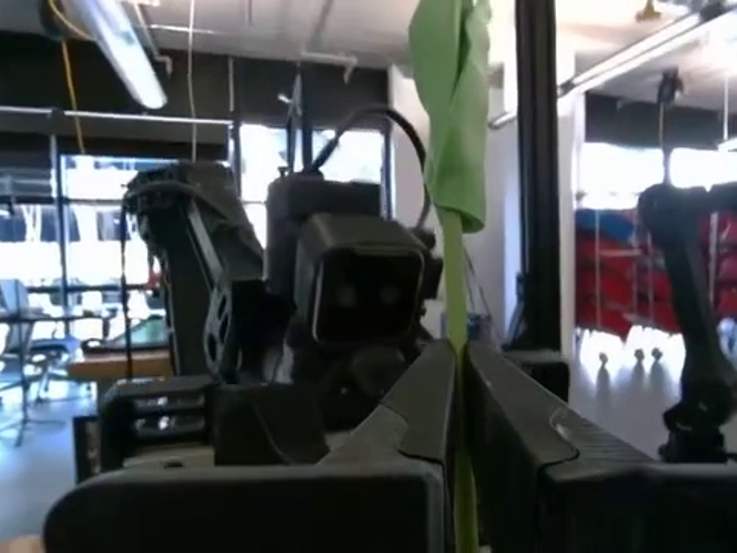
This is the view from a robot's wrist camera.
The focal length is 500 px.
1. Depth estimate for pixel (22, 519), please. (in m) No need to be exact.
approximately 2.3m
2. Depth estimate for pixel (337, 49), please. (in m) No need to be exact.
approximately 4.2m
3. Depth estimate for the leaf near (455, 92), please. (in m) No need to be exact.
approximately 0.1m
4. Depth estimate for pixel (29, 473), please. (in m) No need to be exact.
approximately 2.7m
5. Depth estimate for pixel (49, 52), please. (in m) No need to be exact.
approximately 3.7m
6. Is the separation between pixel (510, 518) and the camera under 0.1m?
yes
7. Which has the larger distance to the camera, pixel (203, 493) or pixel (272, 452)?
pixel (272, 452)
